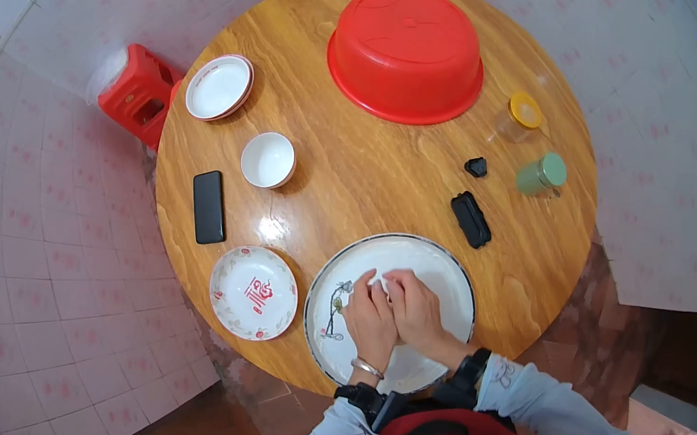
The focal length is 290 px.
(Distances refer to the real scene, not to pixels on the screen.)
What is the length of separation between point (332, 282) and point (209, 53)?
74.9cm

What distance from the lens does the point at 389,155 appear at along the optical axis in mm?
609

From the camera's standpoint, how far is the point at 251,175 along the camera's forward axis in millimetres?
566

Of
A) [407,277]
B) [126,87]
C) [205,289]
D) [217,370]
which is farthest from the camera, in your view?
[217,370]

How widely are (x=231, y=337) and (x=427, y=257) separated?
470 mm

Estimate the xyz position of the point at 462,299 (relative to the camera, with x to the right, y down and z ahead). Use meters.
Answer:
(0.229, 0.160, 0.532)

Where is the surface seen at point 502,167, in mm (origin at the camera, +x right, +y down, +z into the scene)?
(356, -112, 594)

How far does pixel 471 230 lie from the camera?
1.843ft

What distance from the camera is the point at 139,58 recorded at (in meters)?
0.98

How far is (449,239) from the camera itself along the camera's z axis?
0.58 m

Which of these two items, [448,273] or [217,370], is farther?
[217,370]

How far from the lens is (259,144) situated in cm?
55.7

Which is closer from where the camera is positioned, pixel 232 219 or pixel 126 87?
pixel 232 219

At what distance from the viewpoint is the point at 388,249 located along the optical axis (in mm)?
563

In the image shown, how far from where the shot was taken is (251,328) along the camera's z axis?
570 millimetres

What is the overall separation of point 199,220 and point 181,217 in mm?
64

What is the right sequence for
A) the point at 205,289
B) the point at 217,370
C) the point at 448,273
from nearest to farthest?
the point at 448,273, the point at 205,289, the point at 217,370

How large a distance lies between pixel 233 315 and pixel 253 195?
0.28 meters

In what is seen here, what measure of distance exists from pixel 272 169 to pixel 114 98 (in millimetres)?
1172

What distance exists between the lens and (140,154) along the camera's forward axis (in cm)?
153.6

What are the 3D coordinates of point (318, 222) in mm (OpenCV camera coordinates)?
(-62, 11, 601)

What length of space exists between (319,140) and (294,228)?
20.1 centimetres

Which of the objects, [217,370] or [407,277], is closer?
[407,277]
